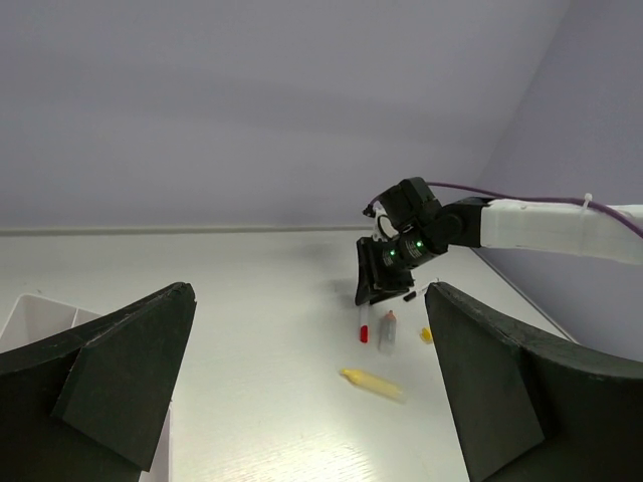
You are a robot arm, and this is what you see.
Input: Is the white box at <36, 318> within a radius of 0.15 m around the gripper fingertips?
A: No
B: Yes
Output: A: No
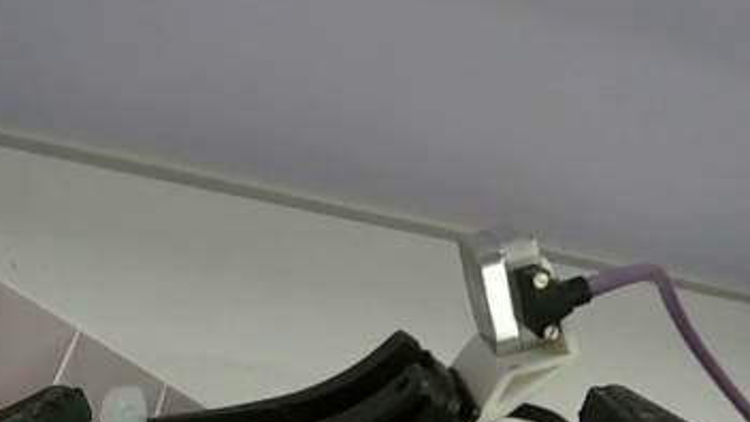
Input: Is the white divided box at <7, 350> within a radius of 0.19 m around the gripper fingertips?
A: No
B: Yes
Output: A: No
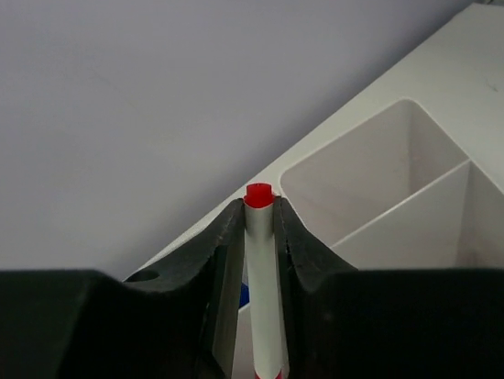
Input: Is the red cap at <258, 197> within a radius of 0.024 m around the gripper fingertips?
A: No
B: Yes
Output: B: Yes
